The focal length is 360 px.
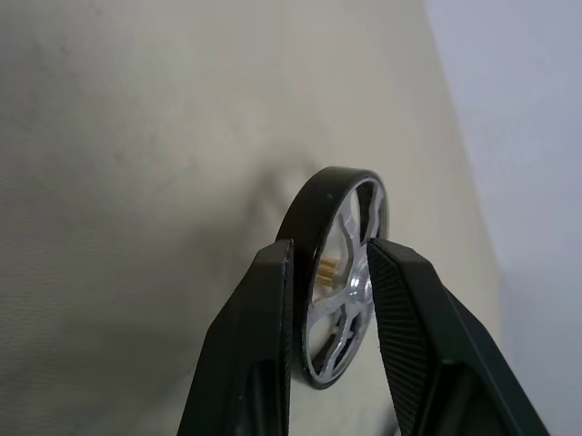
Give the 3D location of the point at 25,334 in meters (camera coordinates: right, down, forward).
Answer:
(-0.053, 0.023, 0.070)

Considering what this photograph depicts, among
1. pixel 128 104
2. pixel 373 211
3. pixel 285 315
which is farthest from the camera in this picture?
pixel 373 211

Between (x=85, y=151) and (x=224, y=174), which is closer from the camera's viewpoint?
(x=85, y=151)

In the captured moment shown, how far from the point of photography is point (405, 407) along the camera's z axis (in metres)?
0.07

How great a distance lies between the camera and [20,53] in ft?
0.24

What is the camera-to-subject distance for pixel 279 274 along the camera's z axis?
0.07 metres

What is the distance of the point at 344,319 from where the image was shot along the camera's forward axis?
0.454ft

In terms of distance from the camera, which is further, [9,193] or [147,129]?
[147,129]

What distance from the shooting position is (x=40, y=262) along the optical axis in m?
0.07

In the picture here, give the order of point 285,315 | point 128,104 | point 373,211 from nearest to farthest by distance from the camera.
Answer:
point 285,315 → point 128,104 → point 373,211

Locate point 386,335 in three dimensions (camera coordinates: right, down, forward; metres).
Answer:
(0.022, 0.027, 0.082)

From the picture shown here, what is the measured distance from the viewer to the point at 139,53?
0.319 feet

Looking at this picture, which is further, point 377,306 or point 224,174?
point 224,174

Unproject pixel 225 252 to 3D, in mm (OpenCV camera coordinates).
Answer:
(-21, 10, 112)

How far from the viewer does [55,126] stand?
0.08m

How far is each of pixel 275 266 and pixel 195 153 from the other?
5.0 cm

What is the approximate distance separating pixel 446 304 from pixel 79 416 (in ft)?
0.26

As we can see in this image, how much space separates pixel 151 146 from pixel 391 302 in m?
0.07

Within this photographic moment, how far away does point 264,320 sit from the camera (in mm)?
66

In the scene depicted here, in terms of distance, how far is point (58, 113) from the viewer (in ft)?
0.26

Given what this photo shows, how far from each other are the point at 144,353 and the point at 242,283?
0.108 feet

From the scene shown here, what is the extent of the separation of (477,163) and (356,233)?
559 mm
